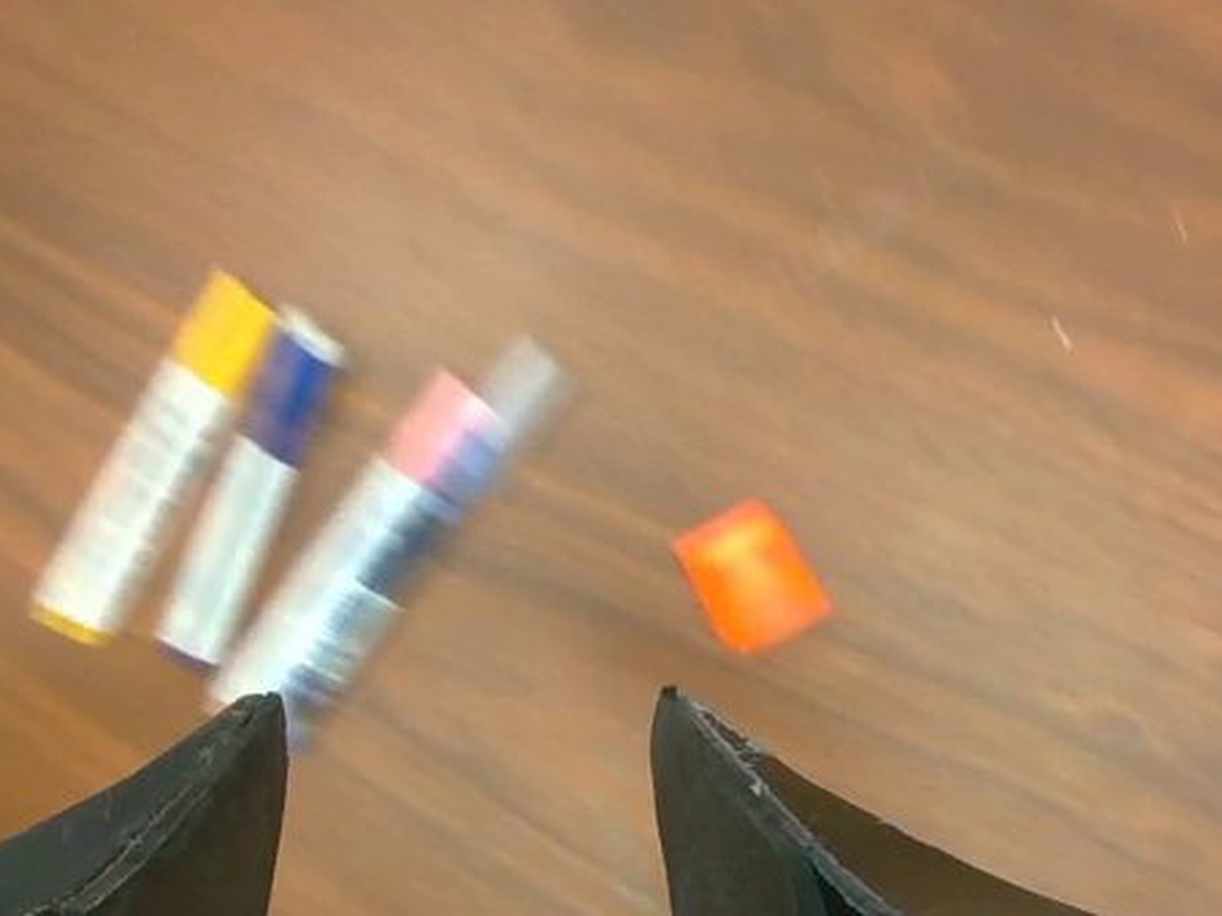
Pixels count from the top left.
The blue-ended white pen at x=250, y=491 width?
2.1 cm
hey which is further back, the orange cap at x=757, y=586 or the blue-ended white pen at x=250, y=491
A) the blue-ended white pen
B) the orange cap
A) the blue-ended white pen
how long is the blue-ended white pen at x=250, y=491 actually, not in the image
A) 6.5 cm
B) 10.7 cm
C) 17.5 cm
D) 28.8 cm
B) 10.7 cm
